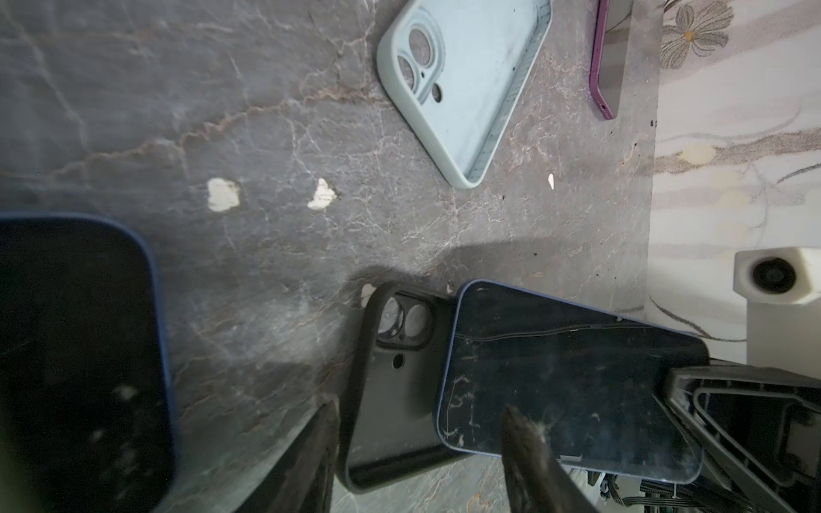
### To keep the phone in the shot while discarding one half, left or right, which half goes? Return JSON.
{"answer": "left"}

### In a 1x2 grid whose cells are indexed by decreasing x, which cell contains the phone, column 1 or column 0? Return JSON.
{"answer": "column 0"}

